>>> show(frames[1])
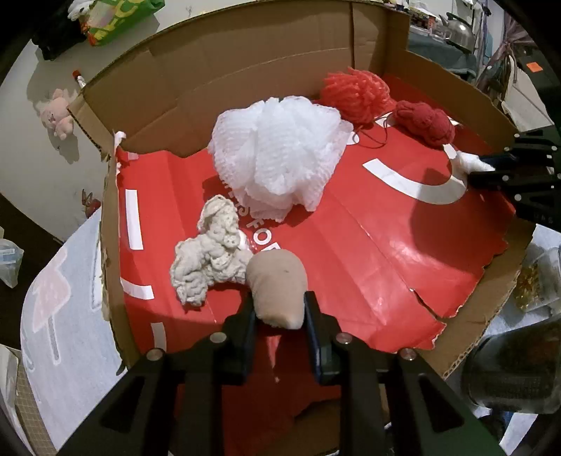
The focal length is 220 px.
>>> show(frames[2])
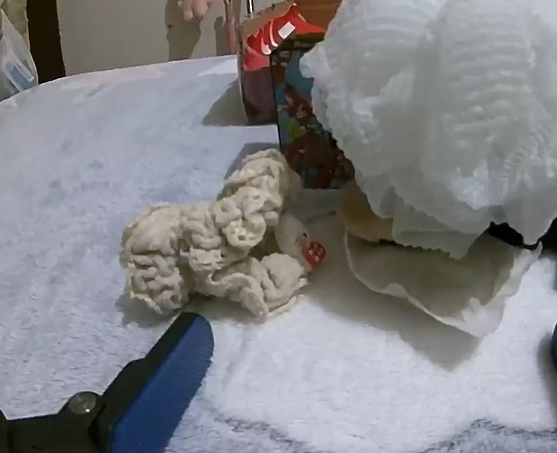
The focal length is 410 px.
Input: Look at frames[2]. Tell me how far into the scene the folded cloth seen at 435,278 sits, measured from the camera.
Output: 11.7 cm.
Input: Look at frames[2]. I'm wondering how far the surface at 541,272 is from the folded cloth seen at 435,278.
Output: 4.0 cm.
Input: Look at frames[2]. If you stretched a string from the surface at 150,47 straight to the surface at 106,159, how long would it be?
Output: 140.5 cm.
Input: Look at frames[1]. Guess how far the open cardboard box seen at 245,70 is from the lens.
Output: 15.7 cm.
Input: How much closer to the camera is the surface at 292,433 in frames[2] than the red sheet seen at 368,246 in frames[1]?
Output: 4.8 cm.
